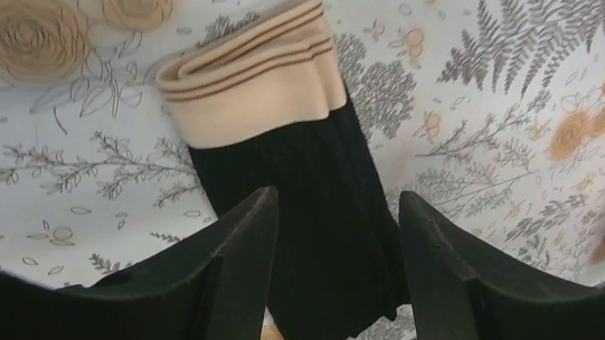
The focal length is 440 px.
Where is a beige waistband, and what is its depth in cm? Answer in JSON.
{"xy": [268, 77], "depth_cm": 19.4}
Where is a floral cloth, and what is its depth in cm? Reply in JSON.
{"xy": [518, 16], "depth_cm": 27.4}
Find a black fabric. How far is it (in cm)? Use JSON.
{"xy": [339, 273], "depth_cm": 29.1}
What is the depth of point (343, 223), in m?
0.275
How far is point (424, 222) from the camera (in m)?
0.110
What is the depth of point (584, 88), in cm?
34.2
